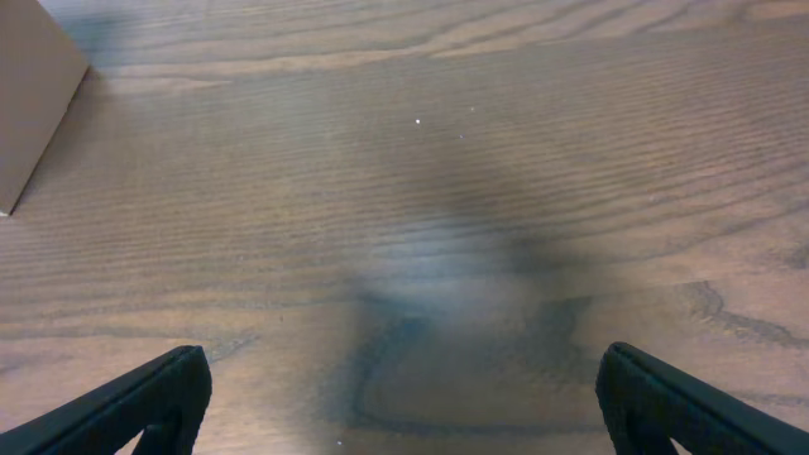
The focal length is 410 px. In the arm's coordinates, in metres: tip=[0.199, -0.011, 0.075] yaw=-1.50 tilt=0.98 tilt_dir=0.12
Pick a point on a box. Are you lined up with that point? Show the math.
Box: pixel (43, 63)
Going straight down, the gripper lands at: (414, 420)
Offset right in the image ≈ -0.233 m
Offset up in the image ≈ 0.201 m
Image right, in the arm's axes = (cos(yaw), sin(yaw)) = (cos(-1.50), sin(-1.50)) = (0.071, -0.997)
Image up, in the arm's axes = (-sin(yaw), cos(yaw)) = (0.997, 0.071)
Move = offset right × image right + offset up × image up = -0.233 × (0.071, -0.997) + 0.201 × (0.997, 0.071) = (0.184, 0.247) m
Target = tip + move = (0.199, -0.011) + (0.184, 0.247) = (0.383, 0.236) m
Distance to move = √(0.184² + 0.247²) = 0.308 m
Lined up (within 0.02 m)? 0.308 ≥ 0.02, so no
